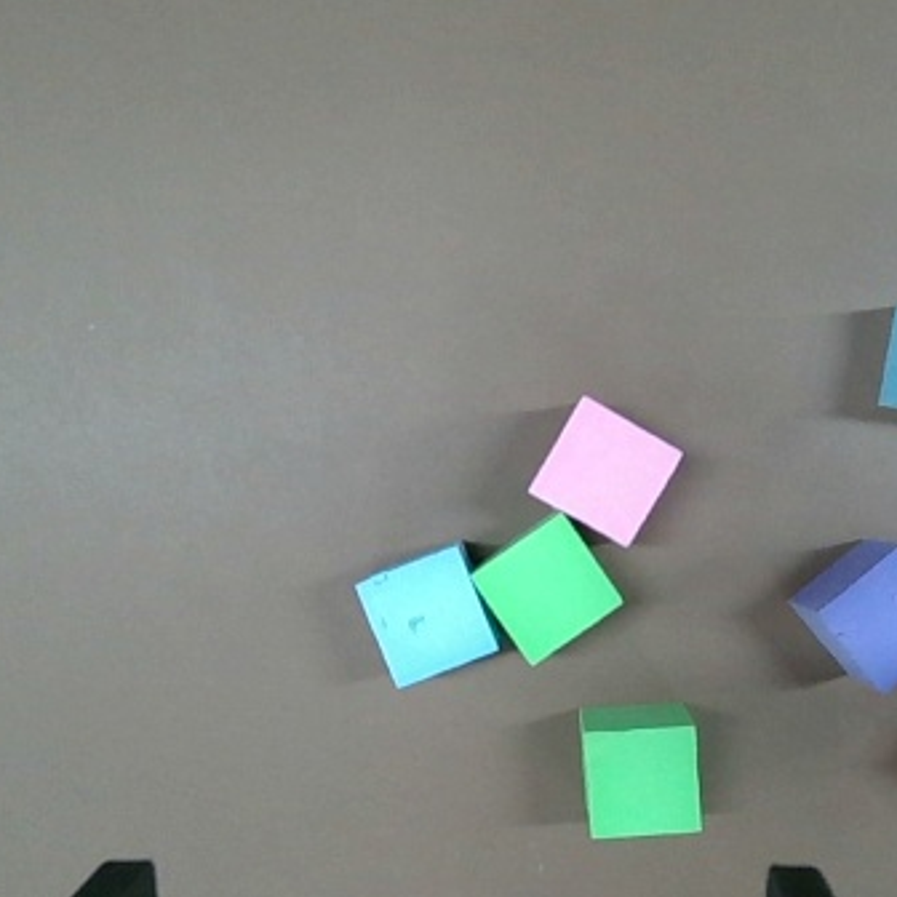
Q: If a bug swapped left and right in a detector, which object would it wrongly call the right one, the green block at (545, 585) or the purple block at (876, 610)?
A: the green block
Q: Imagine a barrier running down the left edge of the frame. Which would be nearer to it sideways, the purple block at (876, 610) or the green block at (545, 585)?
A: the green block
